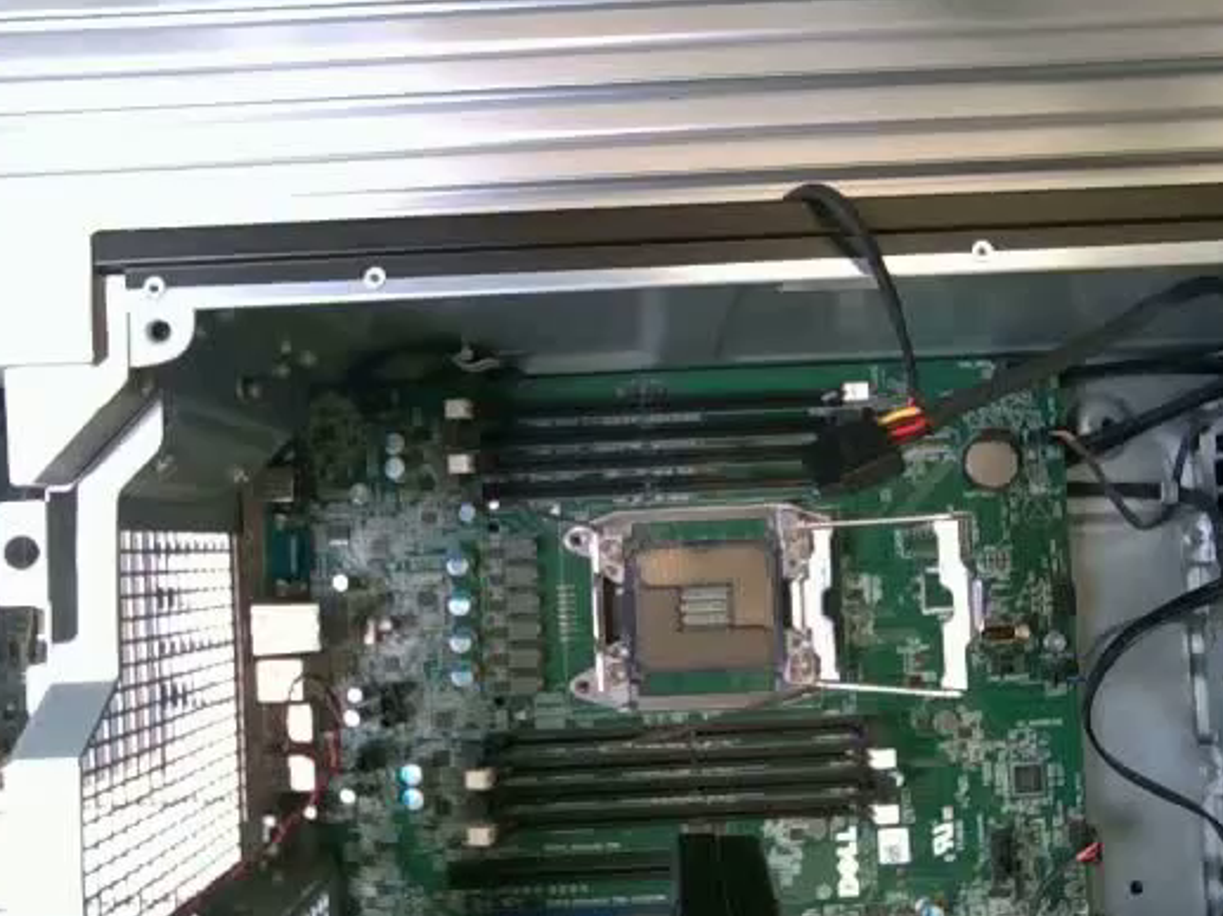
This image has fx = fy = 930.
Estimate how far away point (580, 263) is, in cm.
20.9
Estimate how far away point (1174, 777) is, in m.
0.366
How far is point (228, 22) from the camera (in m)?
0.386
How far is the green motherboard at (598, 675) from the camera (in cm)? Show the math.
Real span ≈ 28.4 cm
Endpoints: (332, 686), (1072, 657)
Span in the image = √((1072 - 332)² + (686 - 657)²) = 741 px
Distance = focal length × real span / span in the image = 930 × 28.4 / 741 = 35.6 cm
